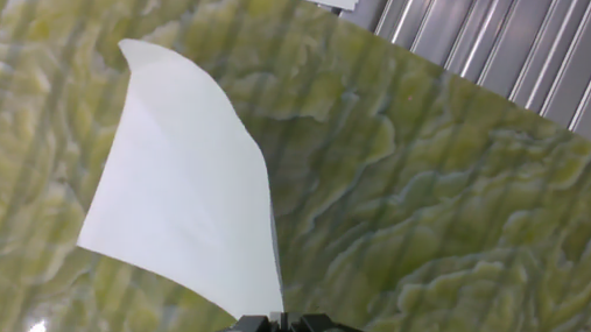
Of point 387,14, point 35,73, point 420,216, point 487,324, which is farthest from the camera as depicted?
point 487,324

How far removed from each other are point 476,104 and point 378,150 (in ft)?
0.361

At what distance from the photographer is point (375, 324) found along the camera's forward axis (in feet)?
1.794

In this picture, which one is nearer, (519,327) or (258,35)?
(258,35)

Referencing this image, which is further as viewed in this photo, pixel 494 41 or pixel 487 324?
pixel 487 324

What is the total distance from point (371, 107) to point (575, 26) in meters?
0.228

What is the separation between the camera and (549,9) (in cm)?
53.0

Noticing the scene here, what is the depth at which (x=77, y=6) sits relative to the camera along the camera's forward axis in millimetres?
443

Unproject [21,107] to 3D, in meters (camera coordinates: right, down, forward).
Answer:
(-0.231, -0.049, 0.447)

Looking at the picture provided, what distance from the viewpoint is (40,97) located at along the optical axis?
0.449 metres

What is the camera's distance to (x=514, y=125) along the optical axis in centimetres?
54.0

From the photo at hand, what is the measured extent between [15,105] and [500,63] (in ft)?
1.475

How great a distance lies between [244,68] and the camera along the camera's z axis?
0.478 meters

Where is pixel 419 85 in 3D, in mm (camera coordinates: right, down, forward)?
(120, -78, 513)

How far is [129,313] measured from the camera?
49.4 cm

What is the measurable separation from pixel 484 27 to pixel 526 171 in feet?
0.511

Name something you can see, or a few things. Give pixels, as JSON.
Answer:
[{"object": "paper", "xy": [181, 193]}]

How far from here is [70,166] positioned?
0.462 metres
